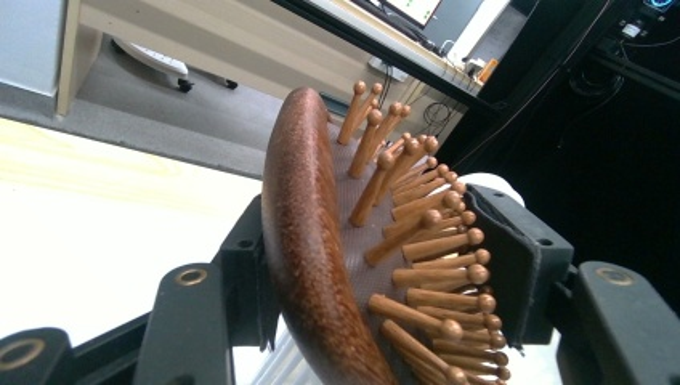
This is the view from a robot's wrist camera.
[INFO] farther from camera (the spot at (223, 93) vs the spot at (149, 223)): The spot at (223, 93).
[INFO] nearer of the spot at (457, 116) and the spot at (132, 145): The spot at (132, 145).
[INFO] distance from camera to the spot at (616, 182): 1134 millimeters.
